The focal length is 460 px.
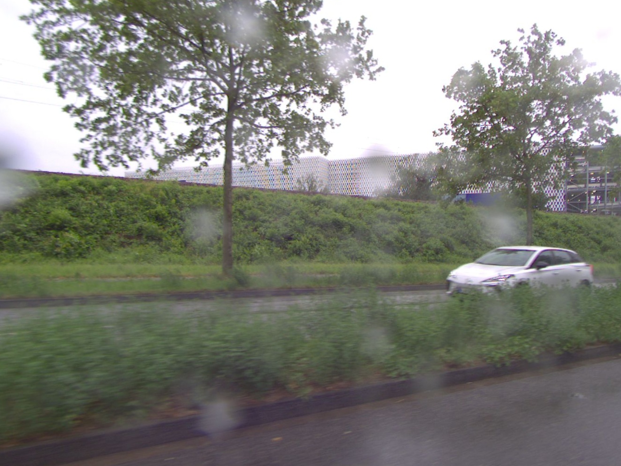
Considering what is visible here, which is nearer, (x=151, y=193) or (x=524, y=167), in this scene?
(x=524, y=167)

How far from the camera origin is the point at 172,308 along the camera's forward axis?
4785 millimetres

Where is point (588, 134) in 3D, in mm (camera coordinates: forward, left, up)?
(22486, -13524, 4575)

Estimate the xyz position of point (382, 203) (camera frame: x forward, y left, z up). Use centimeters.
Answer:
(3990, -620, 240)

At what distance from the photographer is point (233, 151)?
17.3m

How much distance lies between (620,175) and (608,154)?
228cm

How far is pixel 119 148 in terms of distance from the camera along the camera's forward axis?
44.9 feet

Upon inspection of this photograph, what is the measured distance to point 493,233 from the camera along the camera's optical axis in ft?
139

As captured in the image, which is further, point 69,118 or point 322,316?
point 69,118

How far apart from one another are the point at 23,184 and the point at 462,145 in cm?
2403

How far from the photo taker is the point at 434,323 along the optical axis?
5.34m

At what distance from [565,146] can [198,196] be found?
21439 millimetres

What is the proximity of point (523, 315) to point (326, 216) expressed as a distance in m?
27.8

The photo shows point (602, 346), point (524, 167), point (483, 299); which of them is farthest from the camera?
point (524, 167)

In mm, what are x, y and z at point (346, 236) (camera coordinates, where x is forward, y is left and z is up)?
(32213, -2495, -228)

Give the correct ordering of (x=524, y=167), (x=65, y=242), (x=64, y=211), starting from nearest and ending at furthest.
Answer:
(x=524, y=167) < (x=65, y=242) < (x=64, y=211)

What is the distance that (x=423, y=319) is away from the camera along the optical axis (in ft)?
17.5

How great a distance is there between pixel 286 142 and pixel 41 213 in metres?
17.1

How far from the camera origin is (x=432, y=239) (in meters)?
35.2

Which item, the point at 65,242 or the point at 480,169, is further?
the point at 65,242

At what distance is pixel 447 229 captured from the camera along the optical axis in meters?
39.5

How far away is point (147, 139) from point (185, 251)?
36.8 ft

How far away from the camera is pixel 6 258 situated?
25.5 feet
